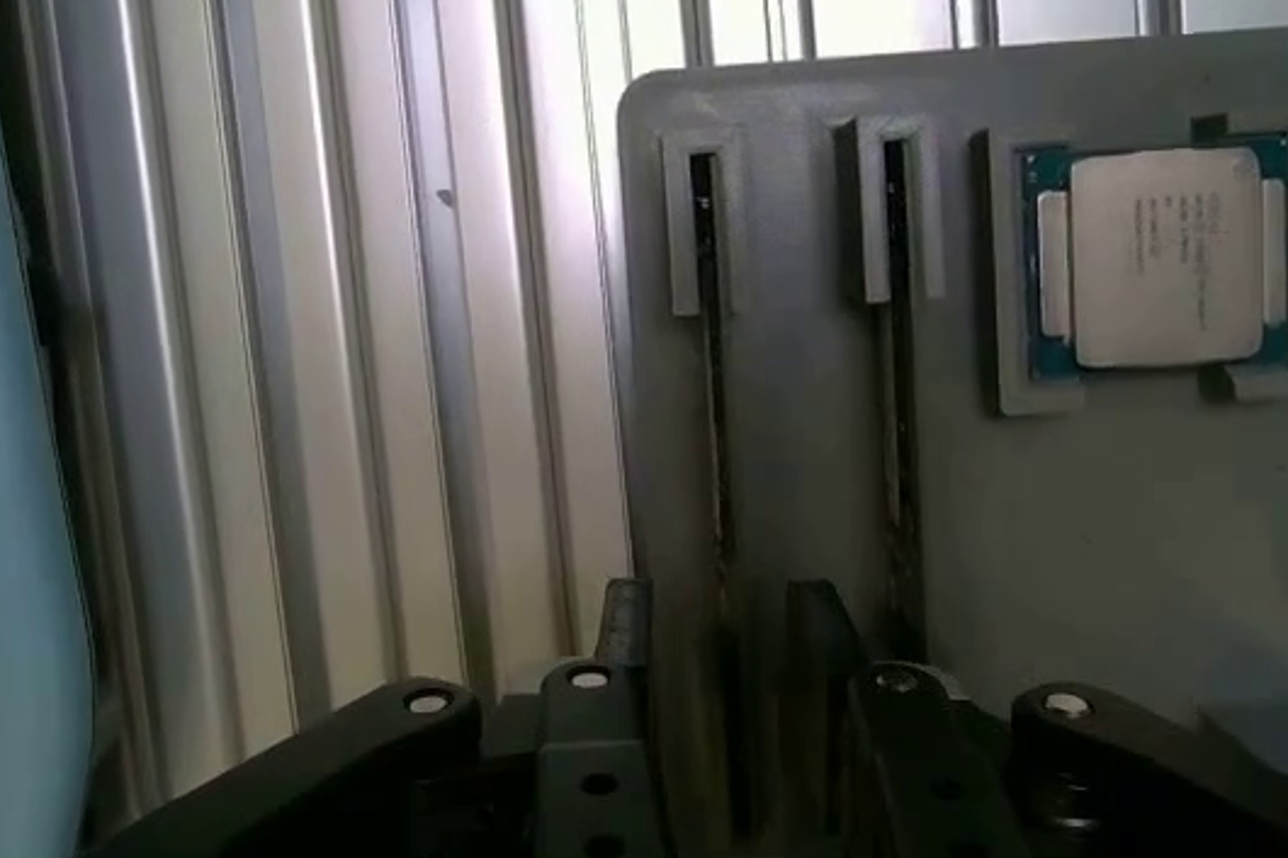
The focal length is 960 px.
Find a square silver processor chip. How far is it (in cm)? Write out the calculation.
Position in the image: (1165, 222)
Opposite edges: (1164, 152), (1170, 365)
Span in the image = √((1170 - 1164)² + (365 - 152)²) = 213 px
Real span ≈ 4.2 cm
Depth = focal length × real span / span in the image = 960 × 4.2 / 213 = 18.9 cm
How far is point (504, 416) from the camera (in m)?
0.22
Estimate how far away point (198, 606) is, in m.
0.22
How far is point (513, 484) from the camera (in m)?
0.22
